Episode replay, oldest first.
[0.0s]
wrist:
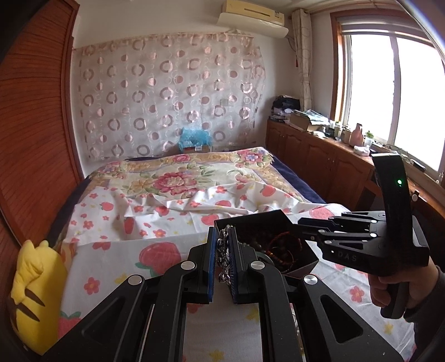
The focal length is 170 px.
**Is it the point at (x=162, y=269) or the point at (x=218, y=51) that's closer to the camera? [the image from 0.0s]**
point at (x=162, y=269)

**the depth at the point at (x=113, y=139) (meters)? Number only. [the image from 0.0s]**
1.65

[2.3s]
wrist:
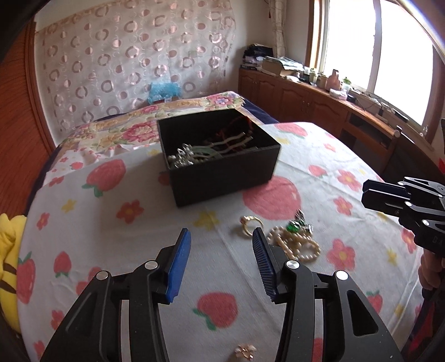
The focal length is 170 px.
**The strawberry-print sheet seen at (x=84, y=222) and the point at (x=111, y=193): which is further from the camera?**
point at (x=111, y=193)

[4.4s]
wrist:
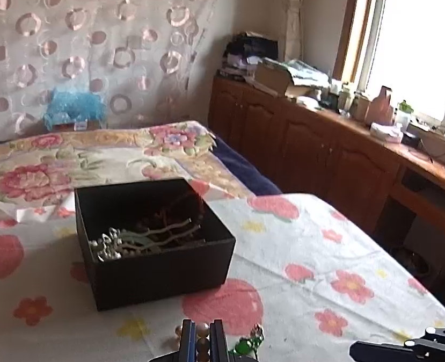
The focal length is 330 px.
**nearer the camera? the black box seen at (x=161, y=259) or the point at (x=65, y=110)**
black box seen at (x=161, y=259)

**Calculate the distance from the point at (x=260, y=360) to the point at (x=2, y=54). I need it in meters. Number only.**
2.07

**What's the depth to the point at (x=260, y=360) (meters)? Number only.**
0.24

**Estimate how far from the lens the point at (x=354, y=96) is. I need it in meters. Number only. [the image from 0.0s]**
1.30

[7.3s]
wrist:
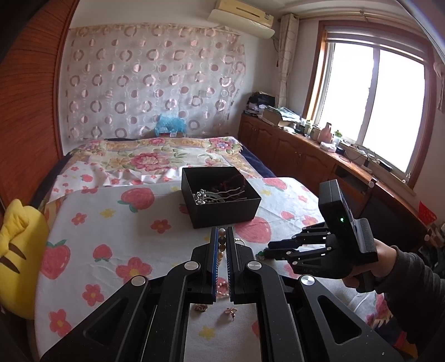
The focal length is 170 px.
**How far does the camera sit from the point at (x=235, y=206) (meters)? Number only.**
0.30

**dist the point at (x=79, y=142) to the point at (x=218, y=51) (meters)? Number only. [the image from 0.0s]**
1.98

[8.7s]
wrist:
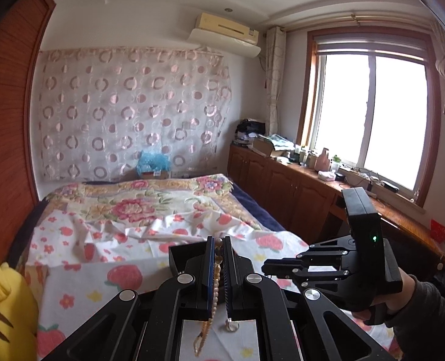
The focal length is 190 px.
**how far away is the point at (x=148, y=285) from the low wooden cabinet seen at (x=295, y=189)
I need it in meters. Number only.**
1.50

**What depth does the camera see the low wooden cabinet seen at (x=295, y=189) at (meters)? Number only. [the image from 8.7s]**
1.57

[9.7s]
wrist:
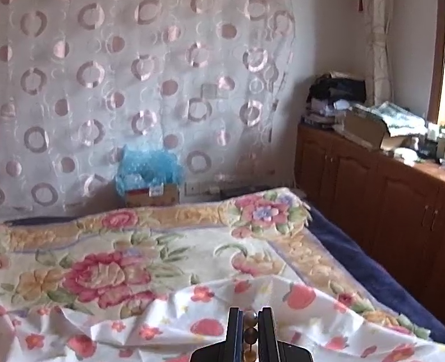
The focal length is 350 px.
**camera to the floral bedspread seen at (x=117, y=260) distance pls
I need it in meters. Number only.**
1.05

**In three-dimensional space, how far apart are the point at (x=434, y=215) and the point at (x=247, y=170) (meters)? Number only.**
1.20

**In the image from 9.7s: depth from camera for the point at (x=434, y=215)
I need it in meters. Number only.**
1.28

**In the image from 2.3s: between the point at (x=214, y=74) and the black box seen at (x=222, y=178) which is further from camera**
point at (x=214, y=74)

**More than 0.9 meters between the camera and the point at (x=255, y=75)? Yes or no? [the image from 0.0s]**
yes

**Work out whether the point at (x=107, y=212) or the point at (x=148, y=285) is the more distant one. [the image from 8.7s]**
point at (x=107, y=212)

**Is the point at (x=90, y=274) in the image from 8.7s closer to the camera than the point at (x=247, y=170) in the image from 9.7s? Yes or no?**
yes

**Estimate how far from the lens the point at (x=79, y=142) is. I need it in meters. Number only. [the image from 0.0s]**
1.48

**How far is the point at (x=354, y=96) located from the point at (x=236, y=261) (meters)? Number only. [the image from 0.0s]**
2.21

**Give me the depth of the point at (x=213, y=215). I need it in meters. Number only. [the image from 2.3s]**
0.18

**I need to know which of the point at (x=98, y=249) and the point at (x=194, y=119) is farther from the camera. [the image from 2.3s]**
point at (x=194, y=119)

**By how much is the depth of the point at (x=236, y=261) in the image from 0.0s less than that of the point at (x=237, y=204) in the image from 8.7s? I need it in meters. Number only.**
1.21

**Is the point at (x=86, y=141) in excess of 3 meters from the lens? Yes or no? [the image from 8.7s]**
no

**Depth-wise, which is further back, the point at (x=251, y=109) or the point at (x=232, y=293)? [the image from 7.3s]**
point at (x=251, y=109)

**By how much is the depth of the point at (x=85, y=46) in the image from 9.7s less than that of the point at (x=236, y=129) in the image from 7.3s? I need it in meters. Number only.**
0.70

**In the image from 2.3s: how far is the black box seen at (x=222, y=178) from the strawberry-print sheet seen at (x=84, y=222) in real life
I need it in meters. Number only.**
0.19

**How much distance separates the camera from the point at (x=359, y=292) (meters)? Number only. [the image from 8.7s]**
0.12

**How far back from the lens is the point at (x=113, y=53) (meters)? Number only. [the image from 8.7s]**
1.38

